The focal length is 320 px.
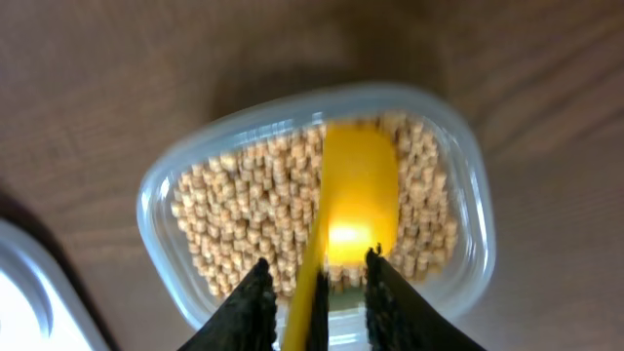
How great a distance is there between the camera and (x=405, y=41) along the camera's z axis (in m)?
0.180

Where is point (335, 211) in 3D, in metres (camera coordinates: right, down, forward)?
(0.011, 0.015, 0.129)

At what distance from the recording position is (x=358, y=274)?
0.561 ft

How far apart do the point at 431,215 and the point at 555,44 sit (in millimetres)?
119

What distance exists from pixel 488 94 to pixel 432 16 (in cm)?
5.6

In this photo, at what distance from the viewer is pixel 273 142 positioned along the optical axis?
0.152 metres

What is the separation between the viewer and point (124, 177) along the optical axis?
23.2 cm

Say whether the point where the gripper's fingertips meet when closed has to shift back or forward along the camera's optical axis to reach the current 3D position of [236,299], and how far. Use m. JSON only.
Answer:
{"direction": "back", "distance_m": 0.020}

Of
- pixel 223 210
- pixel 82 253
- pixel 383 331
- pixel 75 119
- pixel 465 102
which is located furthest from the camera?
pixel 82 253

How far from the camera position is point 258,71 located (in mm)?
195

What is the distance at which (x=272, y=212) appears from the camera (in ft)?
0.549

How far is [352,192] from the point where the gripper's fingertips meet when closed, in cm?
4.8

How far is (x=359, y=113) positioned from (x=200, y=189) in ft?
0.288

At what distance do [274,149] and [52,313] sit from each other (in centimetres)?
25.0

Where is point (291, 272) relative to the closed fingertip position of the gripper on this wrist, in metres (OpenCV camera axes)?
(-0.010, 0.019, 0.077)

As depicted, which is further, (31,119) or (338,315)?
(31,119)

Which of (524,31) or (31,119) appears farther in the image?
(31,119)

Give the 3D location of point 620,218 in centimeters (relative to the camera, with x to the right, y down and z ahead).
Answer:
(19.7, 2.8, 19.9)

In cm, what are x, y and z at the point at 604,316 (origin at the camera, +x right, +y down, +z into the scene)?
(20.9, 10.1, 22.2)

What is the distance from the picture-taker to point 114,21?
0.644 ft

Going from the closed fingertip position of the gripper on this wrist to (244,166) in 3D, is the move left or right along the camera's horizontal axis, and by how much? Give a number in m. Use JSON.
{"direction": "left", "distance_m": 0.032}

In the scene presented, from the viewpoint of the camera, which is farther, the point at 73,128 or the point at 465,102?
the point at 73,128

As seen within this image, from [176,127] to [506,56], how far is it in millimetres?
207

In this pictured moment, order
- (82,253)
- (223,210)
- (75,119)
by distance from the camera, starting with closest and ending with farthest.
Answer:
(223,210) → (75,119) → (82,253)

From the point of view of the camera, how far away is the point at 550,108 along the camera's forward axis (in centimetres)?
18.2

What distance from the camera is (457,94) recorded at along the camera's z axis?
0.609 feet
